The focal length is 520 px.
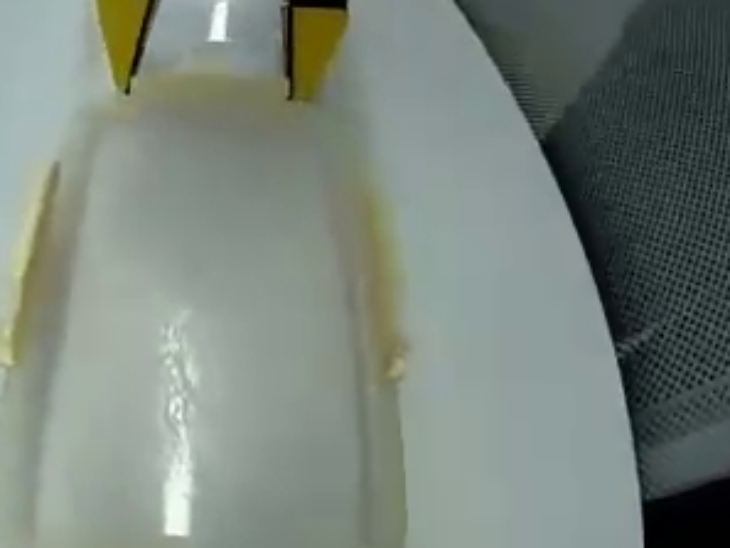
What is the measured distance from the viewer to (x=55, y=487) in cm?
10.9

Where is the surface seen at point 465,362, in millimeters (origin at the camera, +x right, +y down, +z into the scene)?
(34, 28, 170)

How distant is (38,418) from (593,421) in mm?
184

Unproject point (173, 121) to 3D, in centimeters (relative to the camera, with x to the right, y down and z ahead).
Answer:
(-7.4, -6.5, 19.8)

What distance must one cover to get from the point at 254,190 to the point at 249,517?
0.114 m

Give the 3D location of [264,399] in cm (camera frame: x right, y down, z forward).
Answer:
(-2.7, 3.4, 13.7)

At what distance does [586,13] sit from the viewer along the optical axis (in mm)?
302

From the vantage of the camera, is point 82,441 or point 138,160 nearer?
point 82,441

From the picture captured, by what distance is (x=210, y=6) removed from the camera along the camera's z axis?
10.39 inches

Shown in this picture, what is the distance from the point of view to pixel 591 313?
201 mm

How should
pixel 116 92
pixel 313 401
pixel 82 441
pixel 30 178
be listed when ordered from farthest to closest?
pixel 116 92 → pixel 30 178 → pixel 313 401 → pixel 82 441

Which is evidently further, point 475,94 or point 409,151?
point 475,94

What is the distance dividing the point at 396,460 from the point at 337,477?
0.019 meters

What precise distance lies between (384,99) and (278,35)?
0.069 meters

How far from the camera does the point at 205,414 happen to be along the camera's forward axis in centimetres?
13.1

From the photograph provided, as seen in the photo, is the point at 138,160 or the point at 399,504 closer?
the point at 399,504

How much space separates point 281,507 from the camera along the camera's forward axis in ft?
0.409

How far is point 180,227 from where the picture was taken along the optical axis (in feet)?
0.525

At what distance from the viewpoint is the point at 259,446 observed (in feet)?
0.434

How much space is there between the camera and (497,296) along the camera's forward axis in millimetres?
190

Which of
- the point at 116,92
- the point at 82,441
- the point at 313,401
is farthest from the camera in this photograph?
the point at 116,92

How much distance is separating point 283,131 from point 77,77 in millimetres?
103

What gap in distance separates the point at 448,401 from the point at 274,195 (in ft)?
0.307
